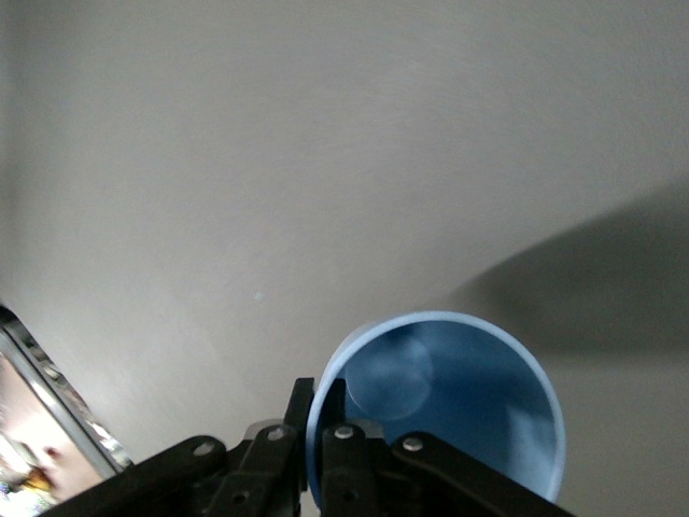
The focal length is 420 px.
> From where this photo was taken, how far away is pixel 539,292 in centimetres?
22.0 centimetres
> What's the depth of pixel 131,438 in this frame in centimetres?
90.2 centimetres
> So which is further, pixel 251,348 or pixel 99,344?
pixel 99,344
> how far apart pixel 99,344 and pixel 131,438
(Unit: centimetres)
30.5 centimetres
> Find the distance between pixel 44,264 and the camera. (Unit: centimetres)
70.3 centimetres
> what is distance between pixel 539,292 and pixel 593,94
(Unit: centimetres)
9.9 centimetres
> camera to pixel 593,94 distance pls
(Unit: centimetres)
17.0 centimetres
